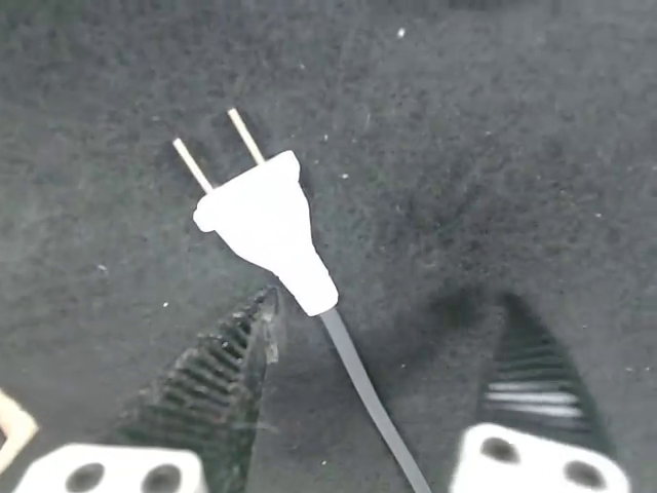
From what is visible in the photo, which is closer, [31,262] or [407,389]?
[31,262]

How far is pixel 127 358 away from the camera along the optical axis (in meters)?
0.12

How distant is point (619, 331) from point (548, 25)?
0.303 feet

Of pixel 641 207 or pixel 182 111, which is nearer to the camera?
pixel 182 111

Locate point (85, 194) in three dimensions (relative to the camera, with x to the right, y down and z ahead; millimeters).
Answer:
(-52, -10, 104)

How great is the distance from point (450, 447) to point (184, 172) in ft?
0.40

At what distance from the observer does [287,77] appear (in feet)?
0.32

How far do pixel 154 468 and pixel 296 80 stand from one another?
0.08 meters

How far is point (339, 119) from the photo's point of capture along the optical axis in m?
0.10

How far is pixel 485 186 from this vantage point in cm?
11.3

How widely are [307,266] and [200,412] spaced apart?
0.142ft

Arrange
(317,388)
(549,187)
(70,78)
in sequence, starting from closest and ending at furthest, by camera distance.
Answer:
1. (70,78)
2. (549,187)
3. (317,388)

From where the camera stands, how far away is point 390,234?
116mm

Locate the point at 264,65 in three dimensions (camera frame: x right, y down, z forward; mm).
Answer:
(-12, -36, 96)

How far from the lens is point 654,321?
139mm

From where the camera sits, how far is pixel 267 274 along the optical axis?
0.379 feet

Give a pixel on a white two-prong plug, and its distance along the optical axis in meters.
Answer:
(262, 221), 0.106 meters

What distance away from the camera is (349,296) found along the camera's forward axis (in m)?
0.12
